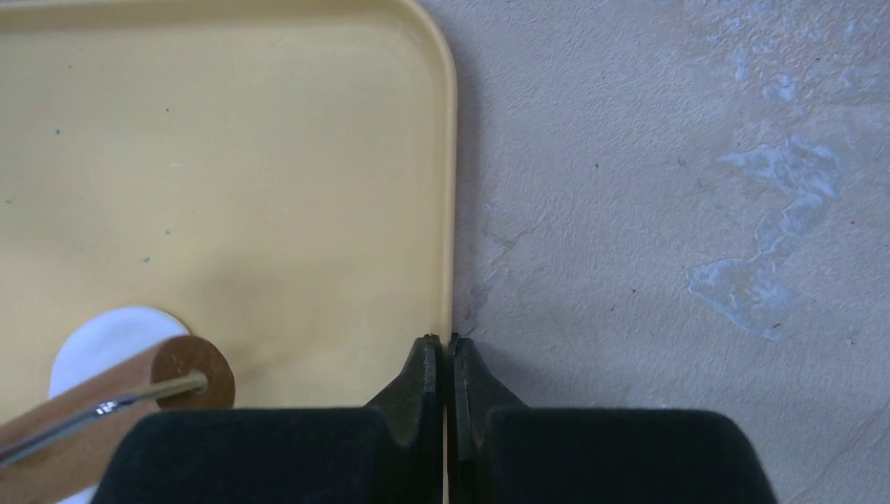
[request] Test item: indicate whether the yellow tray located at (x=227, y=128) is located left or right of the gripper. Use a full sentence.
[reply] Relative to my fingers, the yellow tray located at (x=227, y=128) is on my left.
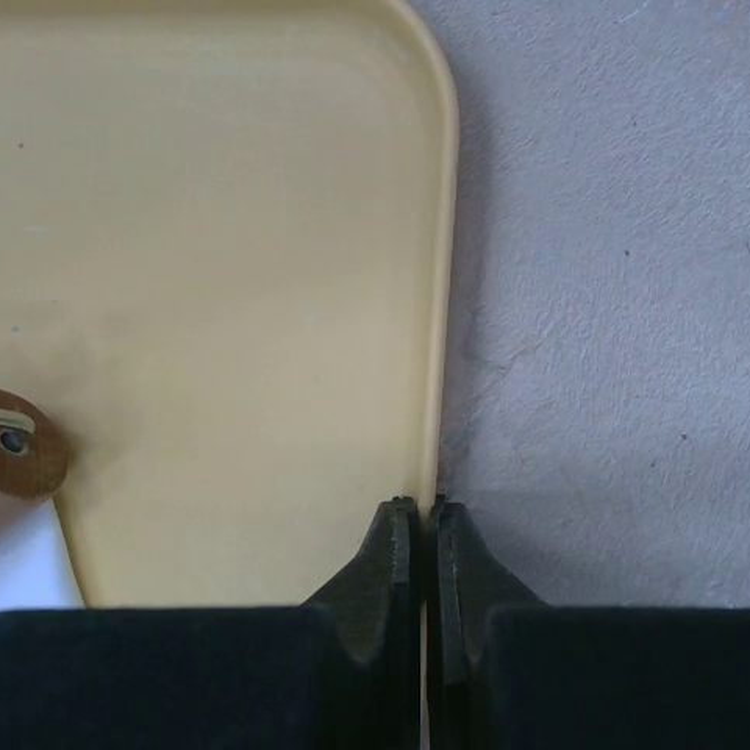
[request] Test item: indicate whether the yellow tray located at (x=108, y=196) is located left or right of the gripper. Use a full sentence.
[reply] Relative to my fingers, the yellow tray located at (x=108, y=196) is on my left.
